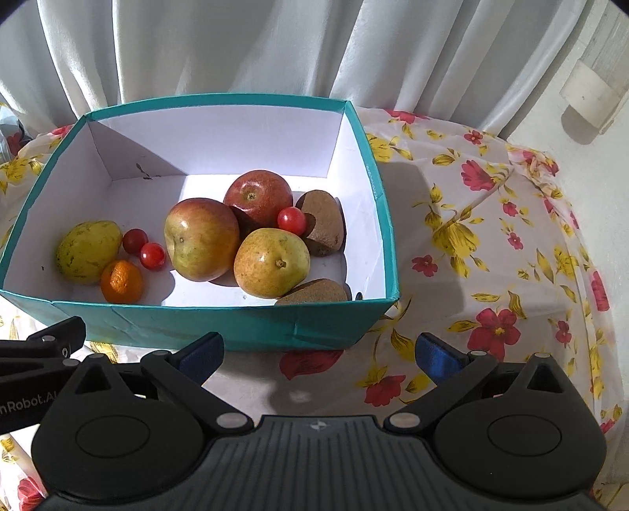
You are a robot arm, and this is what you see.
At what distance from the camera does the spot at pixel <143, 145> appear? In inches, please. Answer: It's 10.4 in away.
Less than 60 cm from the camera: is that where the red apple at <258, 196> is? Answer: Yes.
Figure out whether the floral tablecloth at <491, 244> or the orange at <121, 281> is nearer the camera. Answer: The orange.
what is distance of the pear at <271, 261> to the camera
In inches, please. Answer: That's 8.1 in.
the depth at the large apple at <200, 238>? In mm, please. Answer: 206 mm, roughly.
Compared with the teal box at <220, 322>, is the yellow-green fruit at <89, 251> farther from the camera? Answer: Yes.
